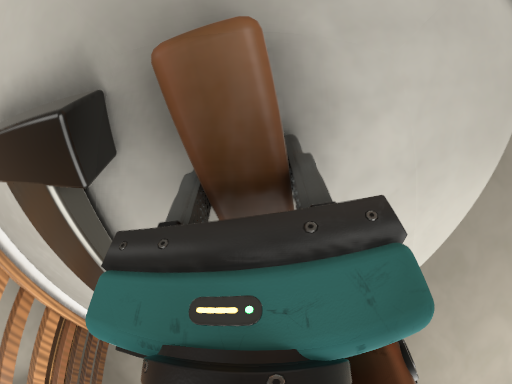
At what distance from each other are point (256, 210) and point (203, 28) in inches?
3.82

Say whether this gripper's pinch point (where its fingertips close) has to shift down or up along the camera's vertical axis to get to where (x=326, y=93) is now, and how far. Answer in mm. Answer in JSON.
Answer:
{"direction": "up", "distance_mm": 38}

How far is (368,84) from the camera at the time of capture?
0.378 ft

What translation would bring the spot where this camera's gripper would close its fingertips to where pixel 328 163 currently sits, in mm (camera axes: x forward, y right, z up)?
(8, 64, -6)

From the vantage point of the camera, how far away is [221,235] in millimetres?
64

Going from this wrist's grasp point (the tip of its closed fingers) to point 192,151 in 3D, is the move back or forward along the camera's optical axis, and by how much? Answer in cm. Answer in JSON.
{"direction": "back", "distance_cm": 5.7}

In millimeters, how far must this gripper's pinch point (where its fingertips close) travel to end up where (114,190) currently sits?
141

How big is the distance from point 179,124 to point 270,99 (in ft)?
0.14

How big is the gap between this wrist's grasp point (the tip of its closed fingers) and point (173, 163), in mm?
62

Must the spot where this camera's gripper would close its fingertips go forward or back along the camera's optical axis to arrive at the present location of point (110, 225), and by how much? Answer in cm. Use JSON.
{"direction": "forward", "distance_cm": 5.5}

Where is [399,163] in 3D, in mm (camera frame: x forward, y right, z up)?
(158, 135, 27)

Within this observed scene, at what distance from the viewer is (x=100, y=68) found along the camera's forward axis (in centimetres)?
9.8

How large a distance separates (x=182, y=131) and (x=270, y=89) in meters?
0.04

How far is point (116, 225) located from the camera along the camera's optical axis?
20.5 cm

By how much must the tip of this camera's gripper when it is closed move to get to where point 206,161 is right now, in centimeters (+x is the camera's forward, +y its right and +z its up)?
(-5.3, -1.9, -1.4)

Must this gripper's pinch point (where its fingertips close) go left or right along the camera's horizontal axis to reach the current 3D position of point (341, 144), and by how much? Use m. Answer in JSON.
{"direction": "right", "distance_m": 0.072}

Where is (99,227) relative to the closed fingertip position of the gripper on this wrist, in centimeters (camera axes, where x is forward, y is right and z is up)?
(2.7, -16.8, -6.8)

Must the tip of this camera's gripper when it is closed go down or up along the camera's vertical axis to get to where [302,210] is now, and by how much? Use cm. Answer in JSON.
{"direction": "down", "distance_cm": 3.5}

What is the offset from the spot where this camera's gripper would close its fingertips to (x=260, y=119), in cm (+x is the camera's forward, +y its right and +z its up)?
(-6.6, 0.7, 0.2)

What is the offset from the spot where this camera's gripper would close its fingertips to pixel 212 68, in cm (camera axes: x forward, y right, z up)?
(-8.1, -1.2, 2.0)
